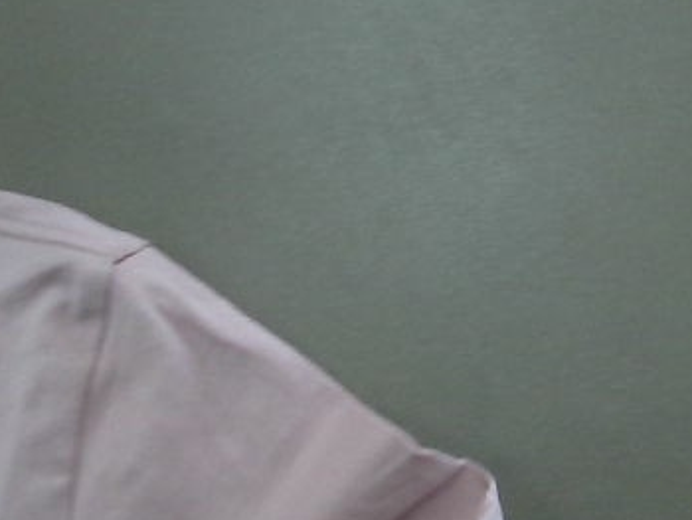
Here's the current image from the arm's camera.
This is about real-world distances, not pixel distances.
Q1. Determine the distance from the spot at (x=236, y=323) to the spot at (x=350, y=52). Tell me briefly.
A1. Somewhere around 83 millimeters.

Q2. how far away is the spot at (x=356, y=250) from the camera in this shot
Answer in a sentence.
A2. Its depth is about 234 millimeters.

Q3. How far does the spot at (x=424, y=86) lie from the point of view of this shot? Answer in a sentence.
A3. It's roughly 250 millimeters from the lens.

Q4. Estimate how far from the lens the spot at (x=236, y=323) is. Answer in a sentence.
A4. It's 224 millimeters away.

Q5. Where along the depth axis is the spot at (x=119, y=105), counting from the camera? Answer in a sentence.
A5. I'd say 253 millimeters.

